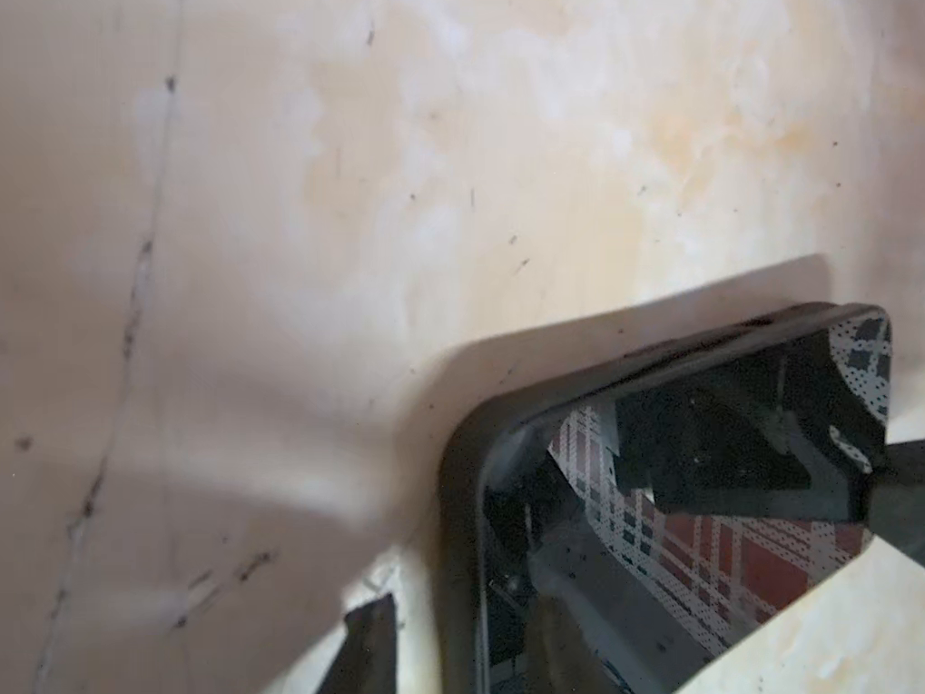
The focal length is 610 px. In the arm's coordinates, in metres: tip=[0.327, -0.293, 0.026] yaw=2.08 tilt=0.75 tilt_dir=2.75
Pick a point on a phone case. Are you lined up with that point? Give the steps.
Phone case: pixel (459, 494)
Where the gripper would land if it went straight down: (398, 594)
Offset right in the picture ≈ 0.007 m
Offset up in the picture ≈ 0.018 m
Picture right, in the arm's axes = (cos(yaw), sin(yaw)) = (cos(2.08), sin(2.08)) = (-0.487, 0.873)
Picture up, in the arm's axes = (-sin(yaw), cos(yaw)) = (-0.873, -0.487)
Move = offset right × picture right + offset up × picture up = 0.007 × (-0.487, 0.873) + 0.018 × (-0.873, -0.487) = (-0.019, -0.003) m
Target = tip + move = (0.327, -0.293) + (-0.019, -0.003) = (0.308, -0.296) m
Distance to move = √((-0.019)² + (-0.003)²) = 0.019 m
Lined up (within 0.02 m)? 0.019 < 0.02, so yes
